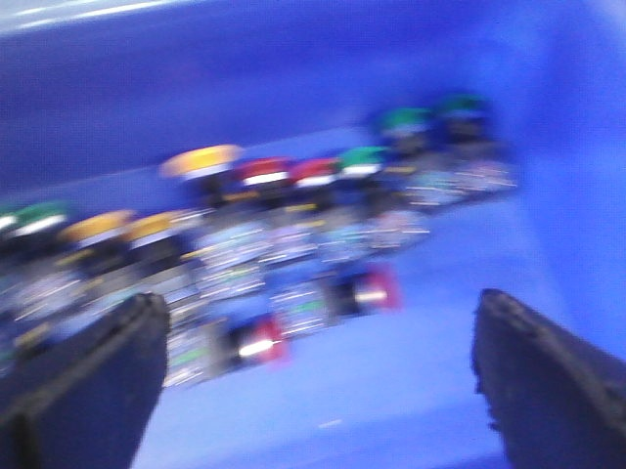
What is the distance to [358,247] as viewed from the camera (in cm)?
33.2

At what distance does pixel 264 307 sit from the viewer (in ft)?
1.115

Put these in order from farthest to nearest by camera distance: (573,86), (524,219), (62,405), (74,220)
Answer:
1. (524,219)
2. (74,220)
3. (573,86)
4. (62,405)

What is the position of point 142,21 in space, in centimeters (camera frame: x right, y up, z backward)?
(-8.5, 9.4, -23.9)

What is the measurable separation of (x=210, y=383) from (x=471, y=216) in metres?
0.224

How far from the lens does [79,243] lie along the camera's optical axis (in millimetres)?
327

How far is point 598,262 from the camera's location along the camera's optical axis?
0.297 m

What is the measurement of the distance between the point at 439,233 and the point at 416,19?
0.155 m

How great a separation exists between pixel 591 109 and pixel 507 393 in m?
0.235

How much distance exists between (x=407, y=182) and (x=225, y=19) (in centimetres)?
16.9

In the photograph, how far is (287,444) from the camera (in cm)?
31.5

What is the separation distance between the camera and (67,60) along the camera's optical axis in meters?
0.250

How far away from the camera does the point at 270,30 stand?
0.867 feet

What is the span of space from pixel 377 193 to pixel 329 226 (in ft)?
0.137

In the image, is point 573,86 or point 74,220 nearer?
point 573,86

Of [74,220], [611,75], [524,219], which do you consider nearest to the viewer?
[611,75]

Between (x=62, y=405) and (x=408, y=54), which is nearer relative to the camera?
(x=62, y=405)

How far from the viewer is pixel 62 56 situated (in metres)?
0.247

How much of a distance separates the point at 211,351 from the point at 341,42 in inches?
8.20

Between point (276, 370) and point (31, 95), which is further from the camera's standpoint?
point (276, 370)

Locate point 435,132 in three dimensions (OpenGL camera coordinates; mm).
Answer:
(93, 61, -368)

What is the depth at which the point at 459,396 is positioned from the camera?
0.325m

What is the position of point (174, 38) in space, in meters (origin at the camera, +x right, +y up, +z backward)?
(-0.073, 0.091, -0.253)
